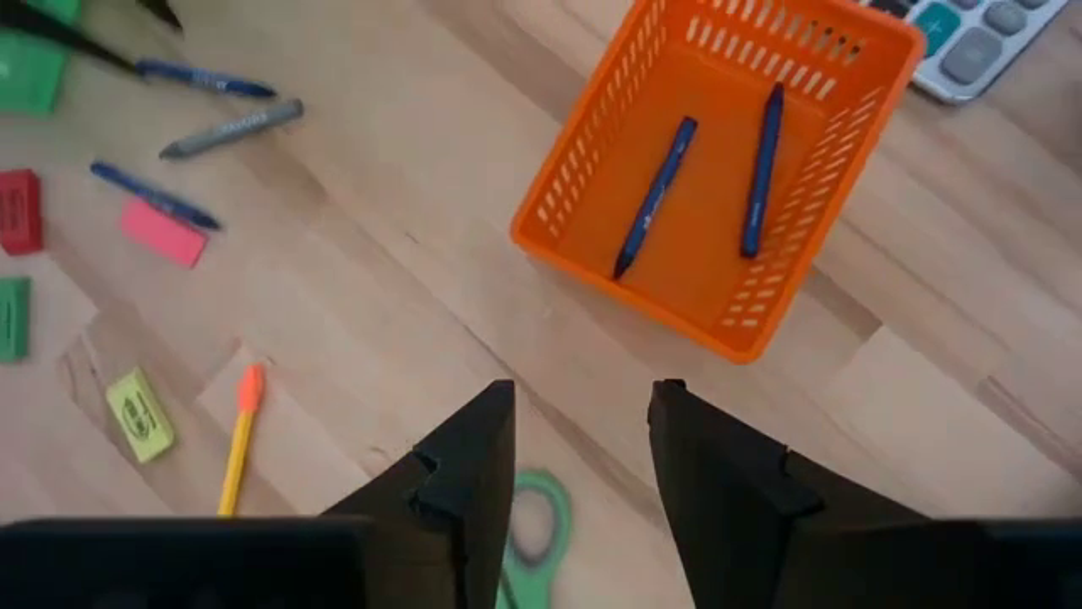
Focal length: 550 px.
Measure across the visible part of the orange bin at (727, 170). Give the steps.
True span ≈ 11.3 cm
Edge pixels: (595, 71), (842, 204)
Span in pixels = sqrt((842 - 595)^2 + (204 - 71)^2) = 281 px
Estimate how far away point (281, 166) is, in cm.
30.6
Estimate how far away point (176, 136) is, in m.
0.316
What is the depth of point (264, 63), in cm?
31.4
